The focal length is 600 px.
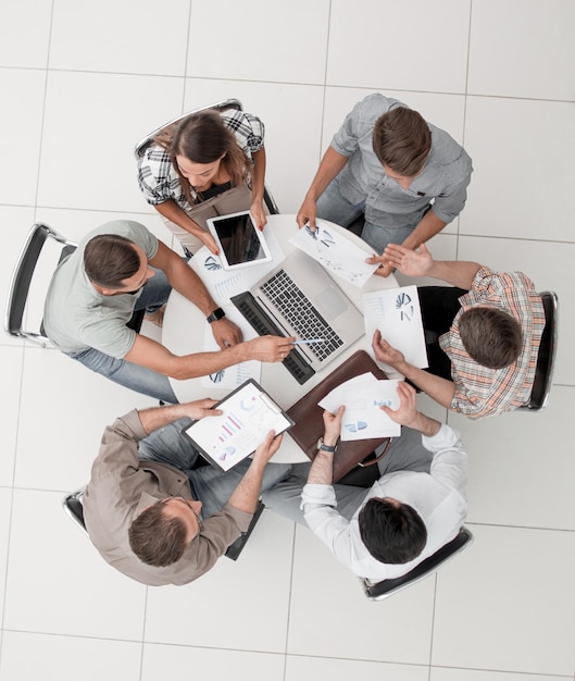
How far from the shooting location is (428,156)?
202 cm

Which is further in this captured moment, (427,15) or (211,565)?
(427,15)

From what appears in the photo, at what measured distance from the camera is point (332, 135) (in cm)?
287

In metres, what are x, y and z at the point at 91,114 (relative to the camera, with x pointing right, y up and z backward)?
(-0.95, 1.10, -2.91)

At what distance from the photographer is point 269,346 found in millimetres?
1993

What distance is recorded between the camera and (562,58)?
9.34 feet

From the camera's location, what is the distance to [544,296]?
2045 millimetres

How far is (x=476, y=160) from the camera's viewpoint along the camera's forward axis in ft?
9.33

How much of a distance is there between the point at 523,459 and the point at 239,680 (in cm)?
164

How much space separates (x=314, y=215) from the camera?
221 centimetres

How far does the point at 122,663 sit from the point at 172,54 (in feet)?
9.47

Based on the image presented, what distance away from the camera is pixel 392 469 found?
7.39 feet

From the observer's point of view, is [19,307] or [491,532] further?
[491,532]

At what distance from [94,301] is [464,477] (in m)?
1.41

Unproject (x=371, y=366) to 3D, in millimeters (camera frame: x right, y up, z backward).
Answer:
(289, -88, -2057)

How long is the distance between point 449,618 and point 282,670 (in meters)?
0.80

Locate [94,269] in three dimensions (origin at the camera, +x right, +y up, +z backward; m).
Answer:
(-0.62, 0.23, -1.90)

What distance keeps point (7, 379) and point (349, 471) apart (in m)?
1.70

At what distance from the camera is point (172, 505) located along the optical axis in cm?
197

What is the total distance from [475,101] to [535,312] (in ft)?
4.51
